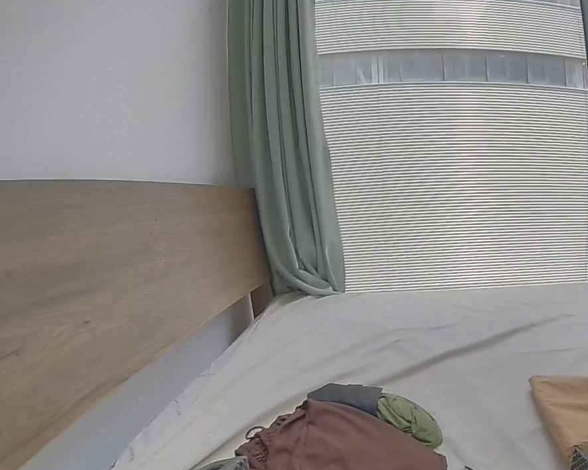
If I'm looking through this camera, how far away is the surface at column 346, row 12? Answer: ~1.49 metres
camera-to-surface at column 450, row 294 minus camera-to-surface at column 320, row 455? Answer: ~0.85 metres
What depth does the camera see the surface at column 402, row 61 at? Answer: ~1.43 metres
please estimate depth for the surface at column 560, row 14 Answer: ~1.22 metres
